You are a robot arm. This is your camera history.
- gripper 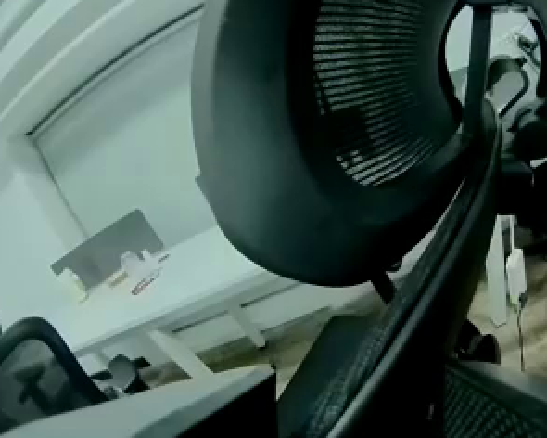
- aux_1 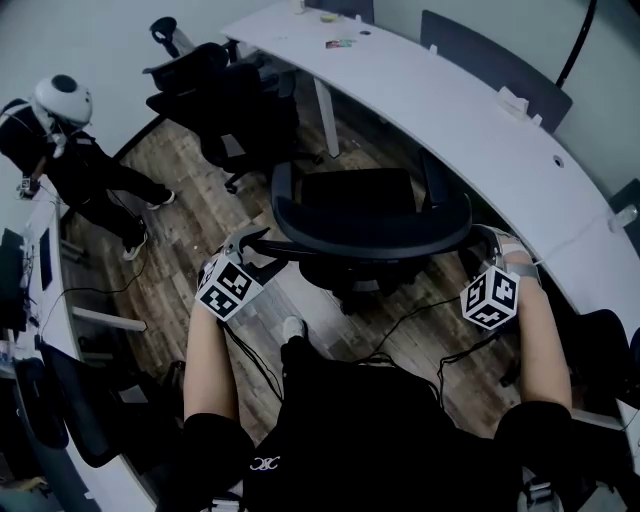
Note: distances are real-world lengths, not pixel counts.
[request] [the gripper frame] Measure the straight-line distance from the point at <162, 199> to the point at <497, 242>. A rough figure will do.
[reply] 5 feet
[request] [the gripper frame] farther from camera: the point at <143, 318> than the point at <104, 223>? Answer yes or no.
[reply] no
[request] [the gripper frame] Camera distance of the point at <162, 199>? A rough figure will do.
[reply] 5 feet
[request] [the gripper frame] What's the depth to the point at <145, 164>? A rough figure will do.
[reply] 5 feet
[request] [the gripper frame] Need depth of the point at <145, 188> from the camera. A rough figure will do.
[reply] 5 feet
